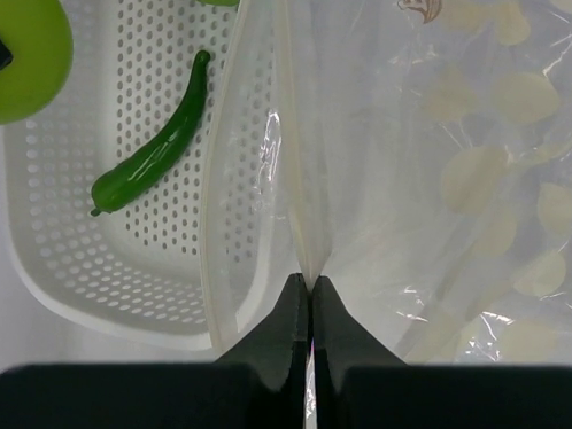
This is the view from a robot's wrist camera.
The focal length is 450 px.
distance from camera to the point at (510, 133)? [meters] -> Around 0.286 meters.
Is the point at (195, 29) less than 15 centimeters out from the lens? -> No.
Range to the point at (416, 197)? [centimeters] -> The point at (416, 197) sits about 31.5 centimeters away.
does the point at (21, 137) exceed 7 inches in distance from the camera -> Yes.
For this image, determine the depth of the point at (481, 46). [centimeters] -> It's 29.0 centimeters away.
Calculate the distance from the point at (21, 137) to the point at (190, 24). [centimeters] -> 16.0 centimeters
